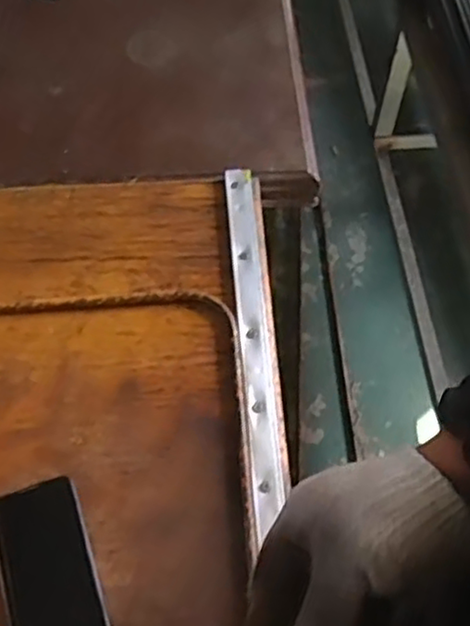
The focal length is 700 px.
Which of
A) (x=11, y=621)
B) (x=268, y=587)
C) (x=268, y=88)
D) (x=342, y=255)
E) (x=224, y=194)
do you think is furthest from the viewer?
(x=342, y=255)

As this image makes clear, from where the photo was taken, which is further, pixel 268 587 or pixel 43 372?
pixel 43 372

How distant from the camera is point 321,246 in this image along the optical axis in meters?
1.67

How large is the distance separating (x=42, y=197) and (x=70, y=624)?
446 millimetres

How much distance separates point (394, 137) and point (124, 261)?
103.1 centimetres

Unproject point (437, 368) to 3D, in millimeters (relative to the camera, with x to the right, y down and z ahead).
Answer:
(412, 113, 1397)

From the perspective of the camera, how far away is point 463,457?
1.213 ft

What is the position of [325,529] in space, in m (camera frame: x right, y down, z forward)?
(0.049, 0.115, 0.374)

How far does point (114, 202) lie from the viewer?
0.79 m

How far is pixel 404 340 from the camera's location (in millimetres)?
1542

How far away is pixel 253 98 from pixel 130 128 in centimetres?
16.1

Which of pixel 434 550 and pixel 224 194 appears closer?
pixel 434 550

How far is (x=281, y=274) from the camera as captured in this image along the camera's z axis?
163.4 centimetres

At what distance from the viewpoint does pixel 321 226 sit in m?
1.70

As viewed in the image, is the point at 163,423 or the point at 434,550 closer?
the point at 434,550

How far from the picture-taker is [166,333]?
0.72 m

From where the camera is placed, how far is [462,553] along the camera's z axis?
1.186ft

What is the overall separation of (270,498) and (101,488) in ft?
0.50

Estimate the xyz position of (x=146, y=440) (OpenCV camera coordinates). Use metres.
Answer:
(-0.080, 0.118, 0.661)

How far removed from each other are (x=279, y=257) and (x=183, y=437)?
102.5cm

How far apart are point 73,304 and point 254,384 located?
0.20 meters

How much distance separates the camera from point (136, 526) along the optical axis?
624 mm

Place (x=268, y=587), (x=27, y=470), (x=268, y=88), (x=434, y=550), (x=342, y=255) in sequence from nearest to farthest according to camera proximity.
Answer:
(x=434, y=550) < (x=268, y=587) < (x=27, y=470) < (x=268, y=88) < (x=342, y=255)
